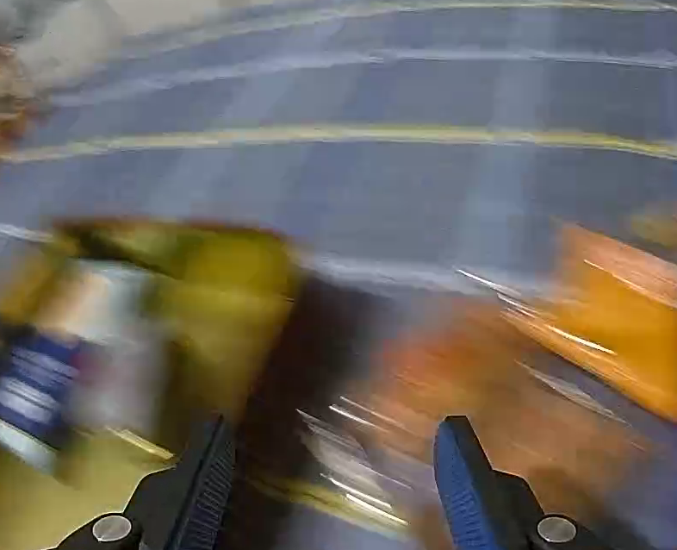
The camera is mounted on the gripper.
Kindly provide the distance between the spot at 41,528 and the tin at 234,291. (in mm) No need to be exact.
154
Work out how far the tin at 234,291 is from the camera's viewpoint. (in mm) No need to be exact.
260
Who's closer to the camera, the spot at 413,90 or the spot at 358,431?
spot at 358,431
Tell me the distance between the spot at 674,228 and the spot at 341,544. (in mm) No need to be exact.
184
distance camera the spot at 265,121
(in mm) No need to be exact.
380
closest to cam between the spot at 41,528 and the spot at 341,544?
spot at 341,544
How much distance separates the camera from the spot at 338,467 in mm? No need to be exact.
192
Has the spot at 674,228 got more than 300 mm of space between it and the camera? Answer yes or no.
No
